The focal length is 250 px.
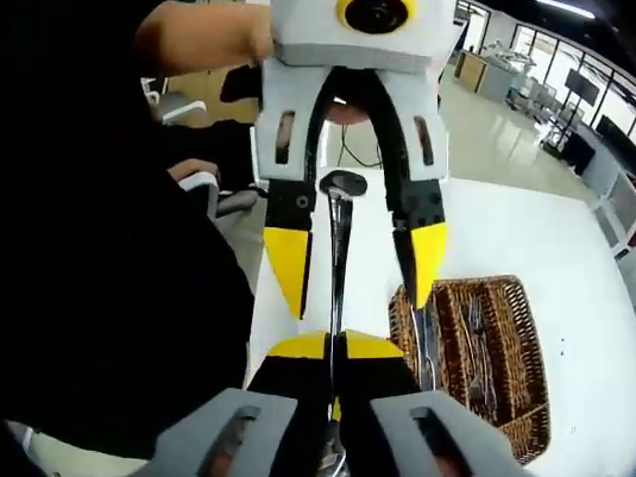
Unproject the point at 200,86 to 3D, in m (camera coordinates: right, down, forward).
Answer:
(-0.947, -1.162, 1.537)

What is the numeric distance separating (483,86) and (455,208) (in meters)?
4.867

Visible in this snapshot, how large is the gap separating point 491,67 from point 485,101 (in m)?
0.752

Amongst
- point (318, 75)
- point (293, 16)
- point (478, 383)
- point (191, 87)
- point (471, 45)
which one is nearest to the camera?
point (293, 16)

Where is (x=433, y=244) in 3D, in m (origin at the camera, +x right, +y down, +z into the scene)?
(0.057, 0.004, 0.116)

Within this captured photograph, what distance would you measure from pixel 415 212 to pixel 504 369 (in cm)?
35.4

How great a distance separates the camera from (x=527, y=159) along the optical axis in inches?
92.11

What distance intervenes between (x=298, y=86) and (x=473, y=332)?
1.396ft

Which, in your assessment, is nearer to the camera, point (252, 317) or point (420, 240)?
point (420, 240)

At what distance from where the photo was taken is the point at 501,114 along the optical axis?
321.1 centimetres

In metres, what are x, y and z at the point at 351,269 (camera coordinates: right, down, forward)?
(0.056, 0.052, 0.418)

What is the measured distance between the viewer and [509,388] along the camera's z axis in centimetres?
24.0

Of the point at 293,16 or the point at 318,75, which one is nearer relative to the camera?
the point at 293,16

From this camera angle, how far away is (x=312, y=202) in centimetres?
11.2

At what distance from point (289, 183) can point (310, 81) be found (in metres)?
0.049

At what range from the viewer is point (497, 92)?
3348 millimetres

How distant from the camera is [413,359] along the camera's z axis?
320 mm

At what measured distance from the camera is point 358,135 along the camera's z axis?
2.229 metres

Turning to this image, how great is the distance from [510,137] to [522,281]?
12.058ft

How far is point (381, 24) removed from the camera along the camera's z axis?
64 millimetres

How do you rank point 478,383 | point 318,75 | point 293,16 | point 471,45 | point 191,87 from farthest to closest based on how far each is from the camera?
point 471,45
point 191,87
point 478,383
point 318,75
point 293,16

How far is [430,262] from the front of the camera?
11.7 cm

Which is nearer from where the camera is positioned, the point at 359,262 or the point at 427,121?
the point at 427,121
